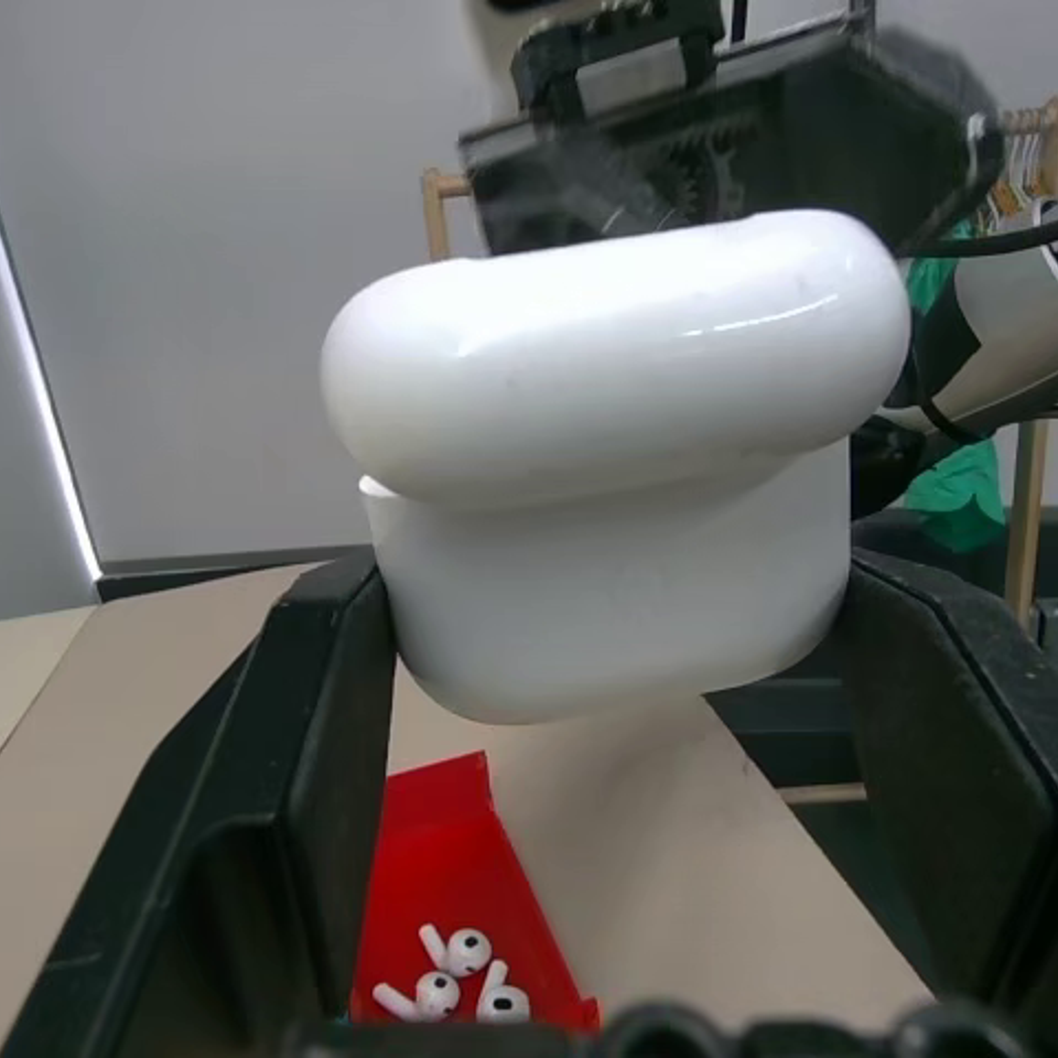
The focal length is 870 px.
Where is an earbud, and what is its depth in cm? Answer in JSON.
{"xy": [463, 957], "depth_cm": 29.3}
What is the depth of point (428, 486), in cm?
7.6
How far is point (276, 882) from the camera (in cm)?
6.2
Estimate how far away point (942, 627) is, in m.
0.076
